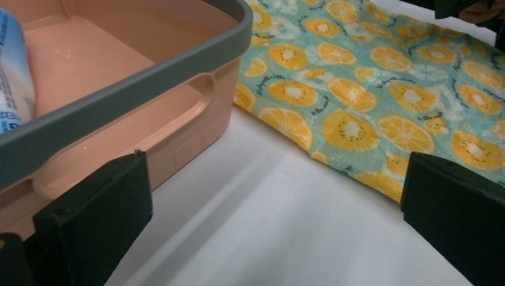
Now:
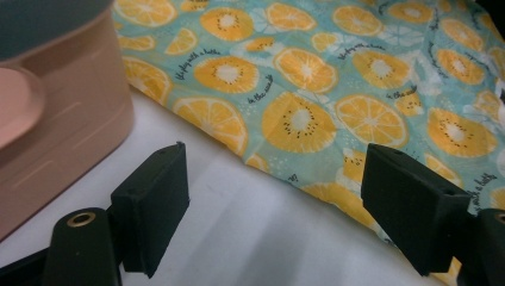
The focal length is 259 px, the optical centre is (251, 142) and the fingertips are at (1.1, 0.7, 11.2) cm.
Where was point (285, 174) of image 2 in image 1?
[343, 165]
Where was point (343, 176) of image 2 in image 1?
[387, 169]
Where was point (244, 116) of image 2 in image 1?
[309, 123]
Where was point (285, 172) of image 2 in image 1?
[343, 164]
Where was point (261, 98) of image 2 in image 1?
[321, 111]
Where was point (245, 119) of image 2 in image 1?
[310, 126]
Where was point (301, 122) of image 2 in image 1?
[353, 130]
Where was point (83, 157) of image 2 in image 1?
[204, 141]
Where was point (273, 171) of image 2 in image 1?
[333, 163]
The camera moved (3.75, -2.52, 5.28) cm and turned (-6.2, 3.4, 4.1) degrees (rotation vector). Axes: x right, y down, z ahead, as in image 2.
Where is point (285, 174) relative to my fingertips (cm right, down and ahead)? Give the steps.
Same point in image 1: (343, 165)
Lens distortion: small
Corrected for the turn = (343, 165) rotated by (6.2, -3.4, -4.1) degrees = (326, 131)
Shift in y = 131 − 174 = -43 px
Pixels from centre = 131 − 142 = -11 px
Depth = (focal length × move down − pixels from centre × move ahead) ÷ shift = (259 × (-2.52) − (-11) × 5.28) ÷ (-43) = (-652.68 − (-58.08)) ÷ (-43) = -594.6 ÷ (-43) = 13.8 cm
Right of the camera = (x − centre x) × depth ÷ focal length = (285 − 251) × 13.8 ÷ 259 = 1.8 cm
Down from the camera = (y − centre y) × depth ÷ focal length = (174 − 142) × 13.8 ÷ 259 = 1.7 cm
Offset = (right, down, depth) − fingertips = (1.8, 1.7, 13.8) − (1.1, 0.7, 11.2) = (0.7, 1.0, 2.6) cm
Would the fingertips close on that exact spot? no
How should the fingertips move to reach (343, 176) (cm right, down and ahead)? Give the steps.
Same point in image 1: (387, 169)
Lens distortion: small
Corrected for the turn = (387, 169) rotated by (6.2, -3.4, -4.1) degrees = (368, 132)
Shift in y = 132 − 176 = -44 px
Pixels from centre = 132 − 142 = -10 px
Depth = (focal length × move down − pixels from centre × move ahead) ÷ shift = (259 × (-2.52) − (-10) × 5.28) ÷ (-44) = (-652.68 − (-52.8)) ÷ (-44) = -599.88 ÷ (-44) = 13.6 cm
Right of the camera = (x − centre x) × depth ÷ focal length = (343 − 251) × 13.6 ÷ 259 = 4.8 cm
Down from the camera = (y − centre y) × depth ÷ focal length = (176 − 142) × 13.6 ÷ 259 = 1.8 cm
Offset = (right, down, depth) − fingertips = (4.8, 1.8, 13.6) − (1.1, 0.7, 11.2) = (3.7, 1.1, 2.4) cm
Would the fingertips close on that exact spot? no
